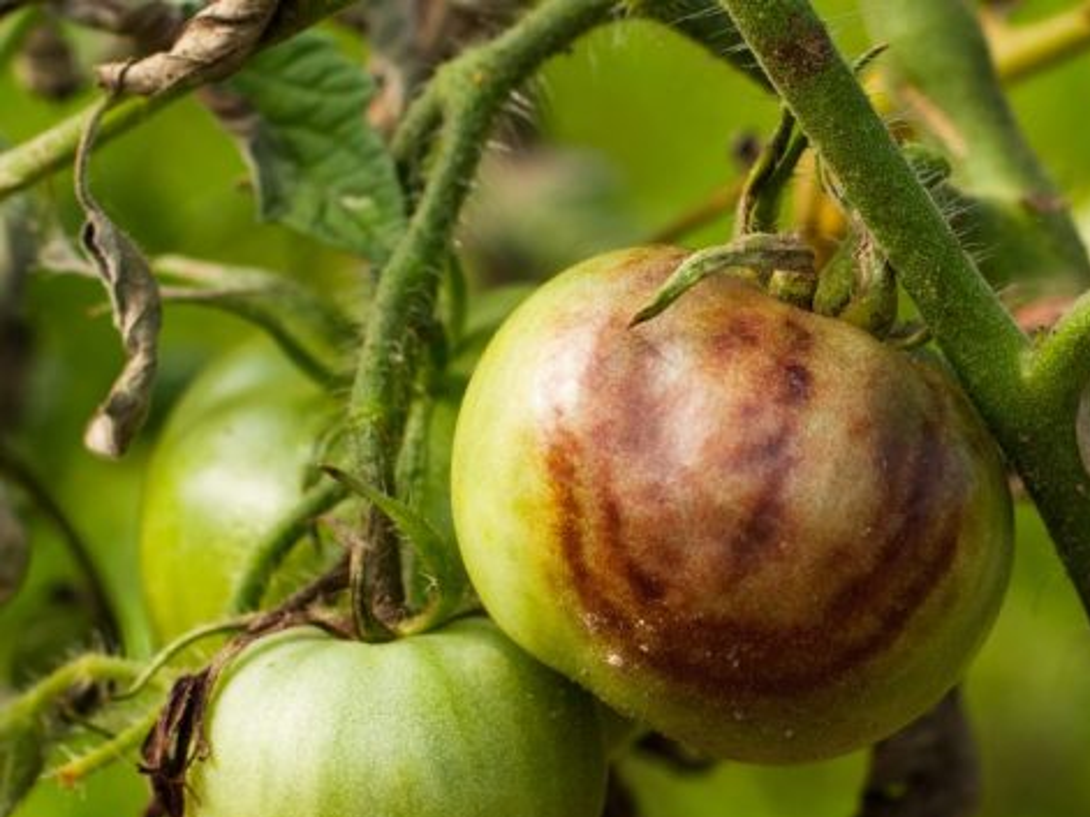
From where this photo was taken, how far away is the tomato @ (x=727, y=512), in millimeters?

The depth is 431mm.

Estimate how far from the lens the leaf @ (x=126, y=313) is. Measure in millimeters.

Depth: 466mm.

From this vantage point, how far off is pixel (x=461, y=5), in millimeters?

614mm.

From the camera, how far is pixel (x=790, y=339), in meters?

Roughly 0.438m.

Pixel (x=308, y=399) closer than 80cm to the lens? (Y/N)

Y

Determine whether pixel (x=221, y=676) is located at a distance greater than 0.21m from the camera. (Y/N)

Y

